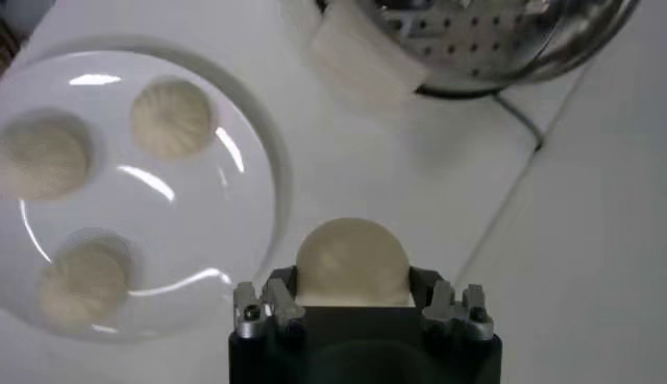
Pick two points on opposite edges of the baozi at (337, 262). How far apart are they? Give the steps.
Real span ≈ 7.7 cm
Endpoints: (296, 262), (409, 262)
Span in pixels = 409 − 296 = 113 px
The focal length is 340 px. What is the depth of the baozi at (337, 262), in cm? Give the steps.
Distance = focal length × real span / span in pixels = 340 × 7.7 / 113 = 23.2 cm
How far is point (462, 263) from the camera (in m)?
0.515
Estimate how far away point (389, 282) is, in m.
0.227
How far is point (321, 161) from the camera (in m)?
0.443
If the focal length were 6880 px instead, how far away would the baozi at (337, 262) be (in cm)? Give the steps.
Distance = focal length × real span / span in pixels = 6880 × 7.7 / 113 = 468.8 cm
